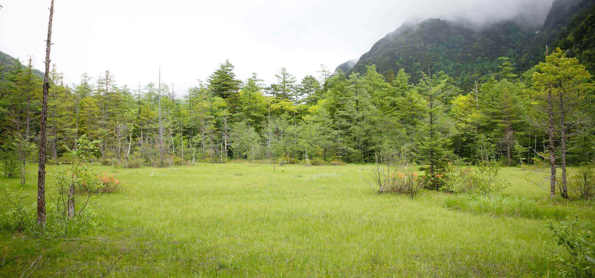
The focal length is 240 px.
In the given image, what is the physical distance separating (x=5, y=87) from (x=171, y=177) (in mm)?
39372

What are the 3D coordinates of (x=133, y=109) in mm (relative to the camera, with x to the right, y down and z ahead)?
(-20639, -3758, 30406)

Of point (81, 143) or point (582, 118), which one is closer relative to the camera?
point (81, 143)

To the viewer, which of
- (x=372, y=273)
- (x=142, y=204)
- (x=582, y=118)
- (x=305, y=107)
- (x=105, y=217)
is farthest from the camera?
(x=305, y=107)

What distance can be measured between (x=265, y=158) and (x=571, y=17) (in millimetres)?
74710

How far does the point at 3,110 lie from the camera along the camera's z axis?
29.3 metres

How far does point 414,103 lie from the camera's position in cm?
3491

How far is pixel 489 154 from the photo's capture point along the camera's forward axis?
16.6m

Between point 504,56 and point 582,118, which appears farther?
point 504,56

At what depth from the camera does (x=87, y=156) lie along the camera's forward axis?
225 inches

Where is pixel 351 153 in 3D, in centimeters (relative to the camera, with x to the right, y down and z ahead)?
(869, 240, 3912)

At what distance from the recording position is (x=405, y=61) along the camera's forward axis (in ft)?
247

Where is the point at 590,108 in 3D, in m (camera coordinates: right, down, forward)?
(32.87, -3.46, 27.11)

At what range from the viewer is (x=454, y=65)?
230ft

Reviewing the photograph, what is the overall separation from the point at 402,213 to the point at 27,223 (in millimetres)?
9745

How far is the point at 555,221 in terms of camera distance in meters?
6.89

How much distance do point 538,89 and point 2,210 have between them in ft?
65.9

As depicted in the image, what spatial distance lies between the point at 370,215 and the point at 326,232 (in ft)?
7.44

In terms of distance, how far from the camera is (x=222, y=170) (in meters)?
22.1

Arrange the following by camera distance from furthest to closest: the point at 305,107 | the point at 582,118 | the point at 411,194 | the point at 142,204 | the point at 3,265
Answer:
the point at 305,107 > the point at 582,118 > the point at 411,194 > the point at 142,204 > the point at 3,265

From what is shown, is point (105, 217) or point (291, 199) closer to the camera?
point (105, 217)

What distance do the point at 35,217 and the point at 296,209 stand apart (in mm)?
6542

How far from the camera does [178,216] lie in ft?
23.3
